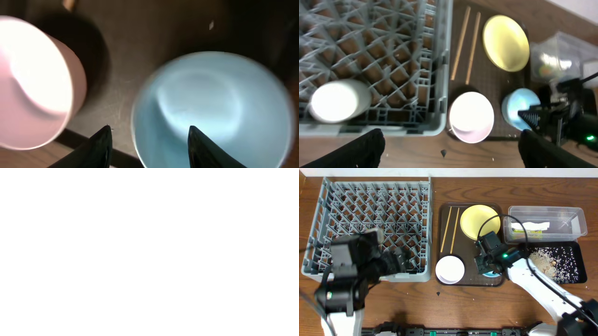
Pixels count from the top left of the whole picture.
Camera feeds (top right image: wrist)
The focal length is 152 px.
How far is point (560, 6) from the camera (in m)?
0.67
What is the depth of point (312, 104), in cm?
20.5
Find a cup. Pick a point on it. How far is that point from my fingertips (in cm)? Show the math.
Where the fingertips would meet: pixel (448, 137), depth ≈ 9.5 cm
Cup: pixel (337, 101), depth ≈ 21.5 cm
Ahead = object depth - fingertip depth = 21.5 - 9.5 = 12.0 cm
Right of the fingertips ≈ -16.0 cm
Down from the fingertips ≈ -1.0 cm
Straight-line distance = sqrt(ahead^2 + right^2 + down^2) = sqrt(12.0^2 + (-16.0)^2 + (-1.0)^2) = 20.0 cm
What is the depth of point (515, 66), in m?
0.49
